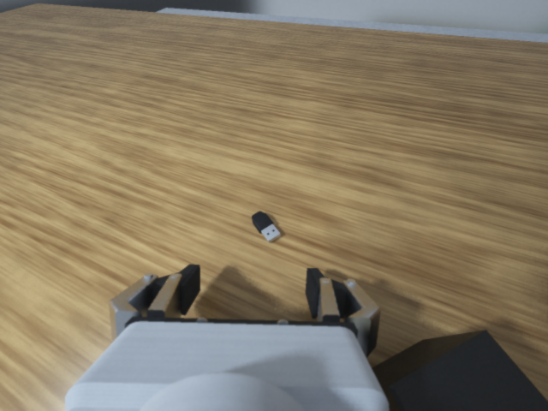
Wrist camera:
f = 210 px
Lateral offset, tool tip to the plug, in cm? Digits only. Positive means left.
-0.8
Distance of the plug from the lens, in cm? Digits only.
18.4
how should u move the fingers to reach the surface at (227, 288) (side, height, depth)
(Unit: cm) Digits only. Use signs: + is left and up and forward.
+2.1, -1.3, +1.1
